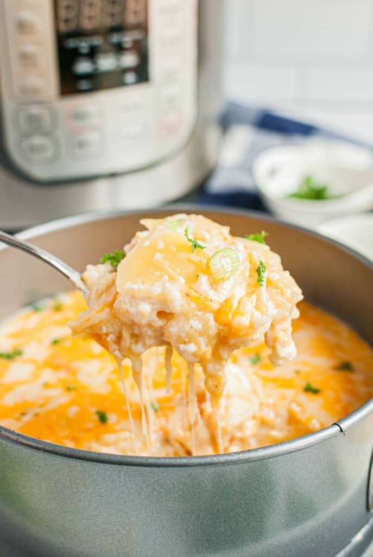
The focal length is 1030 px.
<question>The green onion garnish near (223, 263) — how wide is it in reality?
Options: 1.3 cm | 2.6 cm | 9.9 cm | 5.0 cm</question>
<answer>1.3 cm</answer>
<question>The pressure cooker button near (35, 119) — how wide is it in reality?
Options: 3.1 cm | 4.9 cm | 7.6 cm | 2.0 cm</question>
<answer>2.0 cm</answer>
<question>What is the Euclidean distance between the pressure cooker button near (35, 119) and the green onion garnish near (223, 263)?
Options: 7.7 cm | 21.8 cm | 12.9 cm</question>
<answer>21.8 cm</answer>
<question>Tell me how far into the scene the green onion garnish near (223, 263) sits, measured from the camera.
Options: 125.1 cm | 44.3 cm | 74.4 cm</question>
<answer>44.3 cm</answer>
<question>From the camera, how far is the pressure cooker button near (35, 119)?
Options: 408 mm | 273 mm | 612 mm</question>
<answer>612 mm</answer>
